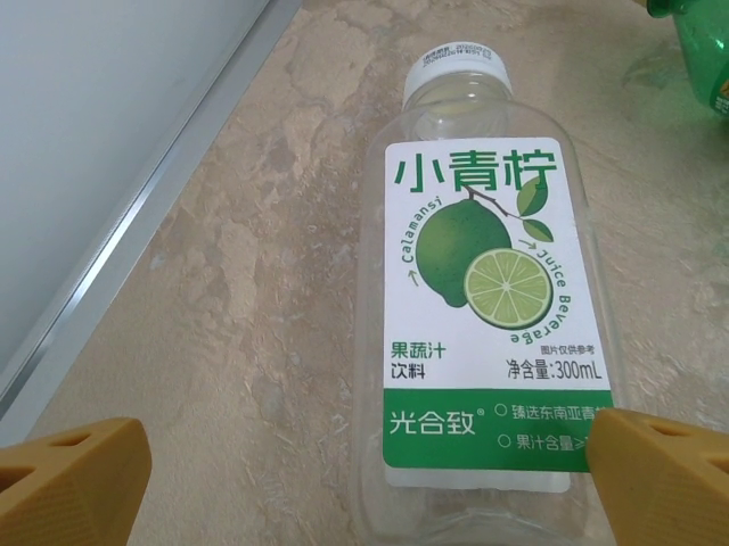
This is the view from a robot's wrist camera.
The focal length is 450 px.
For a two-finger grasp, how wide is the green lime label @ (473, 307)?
Around 0.051 m
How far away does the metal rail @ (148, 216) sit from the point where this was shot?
Around 0.221 m
